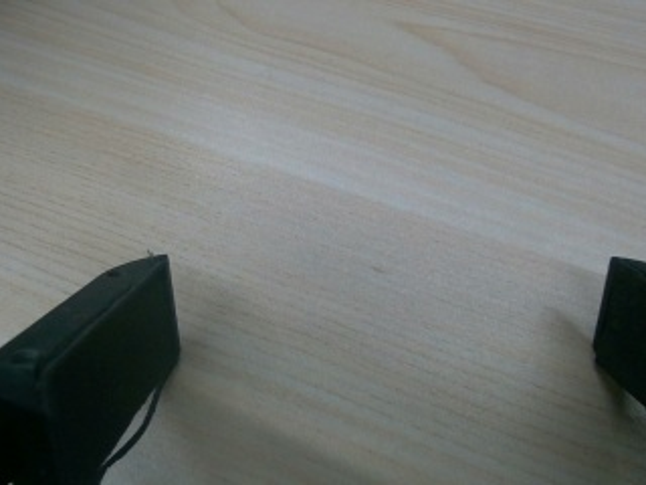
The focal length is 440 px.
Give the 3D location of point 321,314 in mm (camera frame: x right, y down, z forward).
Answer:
(0, 17, 107)

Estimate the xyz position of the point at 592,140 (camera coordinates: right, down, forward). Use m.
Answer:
(0.082, -0.031, 0.128)

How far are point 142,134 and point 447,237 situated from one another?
0.10 meters

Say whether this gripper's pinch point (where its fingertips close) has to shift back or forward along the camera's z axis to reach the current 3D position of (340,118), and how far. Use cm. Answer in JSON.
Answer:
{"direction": "forward", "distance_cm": 2.3}

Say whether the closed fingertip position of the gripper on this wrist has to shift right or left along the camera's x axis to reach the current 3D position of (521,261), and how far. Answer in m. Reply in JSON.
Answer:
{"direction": "right", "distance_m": 0.037}

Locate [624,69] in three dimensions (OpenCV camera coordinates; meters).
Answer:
(0.101, -0.058, 0.140)

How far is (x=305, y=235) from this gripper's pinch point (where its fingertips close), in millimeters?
22

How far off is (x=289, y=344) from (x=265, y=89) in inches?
3.25

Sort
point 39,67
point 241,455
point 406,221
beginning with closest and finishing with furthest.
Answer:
1. point 241,455
2. point 406,221
3. point 39,67

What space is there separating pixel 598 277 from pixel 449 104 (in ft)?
0.22

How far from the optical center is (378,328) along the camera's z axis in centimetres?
10.5

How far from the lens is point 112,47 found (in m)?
0.15

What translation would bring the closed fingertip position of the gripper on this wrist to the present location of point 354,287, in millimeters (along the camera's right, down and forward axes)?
(-7, 3, -2)

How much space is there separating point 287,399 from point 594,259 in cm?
8.5

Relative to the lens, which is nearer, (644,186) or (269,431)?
(269,431)

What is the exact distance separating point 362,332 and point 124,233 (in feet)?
0.22

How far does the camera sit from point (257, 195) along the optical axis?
12.3 centimetres

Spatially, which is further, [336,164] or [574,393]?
[336,164]

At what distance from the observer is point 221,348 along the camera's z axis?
104mm

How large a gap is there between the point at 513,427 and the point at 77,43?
17.7 centimetres

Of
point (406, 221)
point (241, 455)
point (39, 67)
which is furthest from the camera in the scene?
point (39, 67)

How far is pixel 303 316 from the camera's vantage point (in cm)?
10.7

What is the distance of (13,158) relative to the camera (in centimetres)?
13.2

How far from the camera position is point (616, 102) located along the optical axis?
0.440 ft

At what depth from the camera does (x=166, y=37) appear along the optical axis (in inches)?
6.07

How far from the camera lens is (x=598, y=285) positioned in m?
0.11
